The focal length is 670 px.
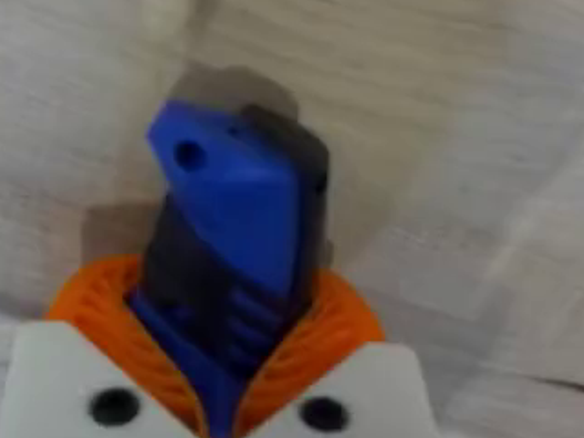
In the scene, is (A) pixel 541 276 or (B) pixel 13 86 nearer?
(B) pixel 13 86

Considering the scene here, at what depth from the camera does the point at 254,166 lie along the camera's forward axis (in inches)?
6.55

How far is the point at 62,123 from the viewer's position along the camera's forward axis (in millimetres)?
169

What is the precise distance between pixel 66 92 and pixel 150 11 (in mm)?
30

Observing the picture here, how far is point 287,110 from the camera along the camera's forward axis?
17.8 centimetres

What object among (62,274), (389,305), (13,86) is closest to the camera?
(13,86)

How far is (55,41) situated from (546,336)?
180mm

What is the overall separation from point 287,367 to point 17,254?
0.09 m

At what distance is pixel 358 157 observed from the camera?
0.19m

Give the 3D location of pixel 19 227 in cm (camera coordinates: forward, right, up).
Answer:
(18.2, -7.7, -0.2)

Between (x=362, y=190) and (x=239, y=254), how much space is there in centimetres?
4.5

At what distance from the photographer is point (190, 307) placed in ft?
0.56

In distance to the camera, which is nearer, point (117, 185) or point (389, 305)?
point (117, 185)

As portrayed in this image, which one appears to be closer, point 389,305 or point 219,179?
point 219,179

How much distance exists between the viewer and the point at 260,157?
0.547 feet

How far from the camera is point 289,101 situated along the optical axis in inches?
6.97

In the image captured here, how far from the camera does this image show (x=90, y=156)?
175 millimetres

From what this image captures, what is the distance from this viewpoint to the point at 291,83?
17.5cm

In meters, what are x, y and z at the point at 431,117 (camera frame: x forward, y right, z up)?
(0.187, 0.037, 0.027)

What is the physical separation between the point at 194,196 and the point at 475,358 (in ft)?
0.40

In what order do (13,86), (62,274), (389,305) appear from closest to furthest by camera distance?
(13,86)
(62,274)
(389,305)

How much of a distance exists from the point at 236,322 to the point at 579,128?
10.8cm

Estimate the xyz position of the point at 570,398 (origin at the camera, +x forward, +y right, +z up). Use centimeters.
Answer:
(25.0, 9.7, -6.4)
